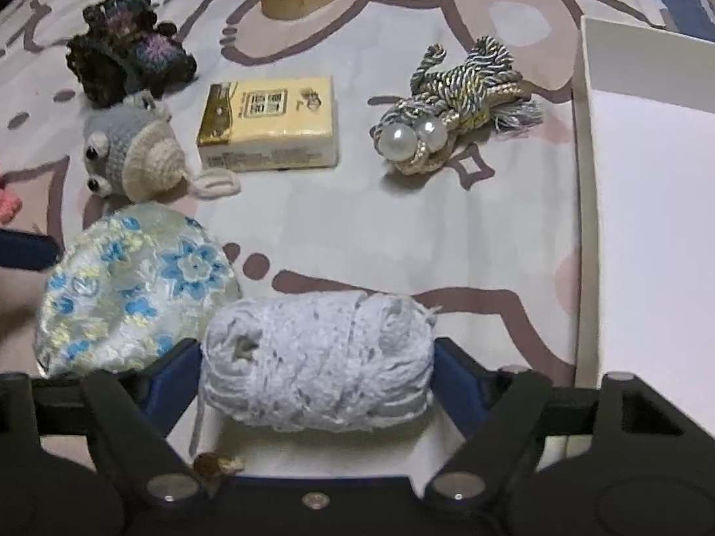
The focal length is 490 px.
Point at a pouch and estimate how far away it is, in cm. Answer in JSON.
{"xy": [139, 289], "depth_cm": 19.4}
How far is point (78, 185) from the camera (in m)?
0.271
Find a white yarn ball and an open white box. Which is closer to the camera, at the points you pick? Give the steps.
White yarn ball: at (316, 368), depth ≈ 12.5 cm
Open white box: at (703, 191), depth ≈ 20.4 cm
Comparison: 12.5 < 20.4
Answer: white yarn ball
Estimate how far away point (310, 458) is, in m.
0.170
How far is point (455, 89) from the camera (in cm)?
24.1
